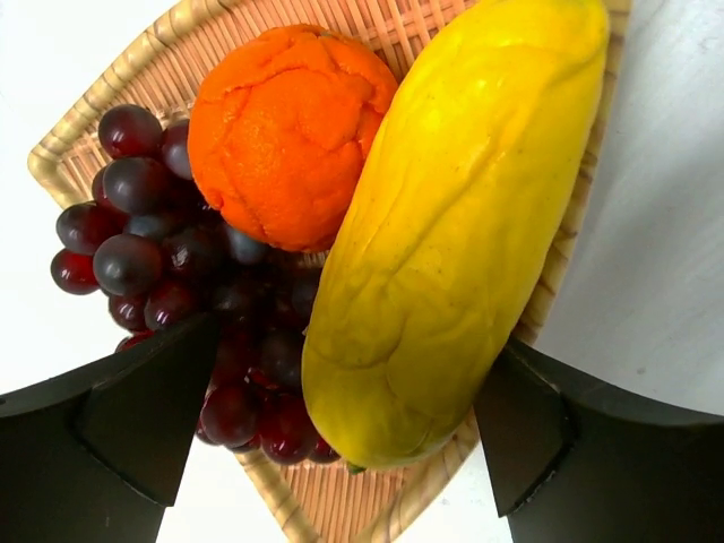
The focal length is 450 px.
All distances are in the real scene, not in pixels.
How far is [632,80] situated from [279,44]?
102 millimetres

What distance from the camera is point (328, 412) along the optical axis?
0.112m

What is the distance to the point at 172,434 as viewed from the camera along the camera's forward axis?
117mm

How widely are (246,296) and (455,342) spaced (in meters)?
0.077

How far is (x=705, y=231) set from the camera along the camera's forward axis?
134 millimetres

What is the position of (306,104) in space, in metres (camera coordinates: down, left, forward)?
(-0.045, 0.013, 0.118)

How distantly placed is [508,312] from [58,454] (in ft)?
0.303

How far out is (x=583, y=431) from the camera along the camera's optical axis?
7.1 centimetres

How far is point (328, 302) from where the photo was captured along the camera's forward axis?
110 millimetres

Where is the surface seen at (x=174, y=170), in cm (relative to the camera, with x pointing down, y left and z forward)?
(-3.6, 6.0, 14.9)

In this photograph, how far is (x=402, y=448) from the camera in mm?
109

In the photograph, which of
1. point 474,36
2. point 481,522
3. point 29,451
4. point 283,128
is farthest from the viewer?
point 481,522

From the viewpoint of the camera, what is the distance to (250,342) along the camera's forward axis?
15.2cm

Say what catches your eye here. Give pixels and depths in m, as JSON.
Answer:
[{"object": "yellow fruit", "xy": [453, 249], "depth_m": 0.095}, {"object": "bowl", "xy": [93, 105], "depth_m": 0.181}]

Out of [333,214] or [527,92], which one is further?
[333,214]

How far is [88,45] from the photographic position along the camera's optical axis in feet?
0.657

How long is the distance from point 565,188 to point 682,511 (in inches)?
2.55

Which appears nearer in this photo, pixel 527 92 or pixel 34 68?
pixel 527 92
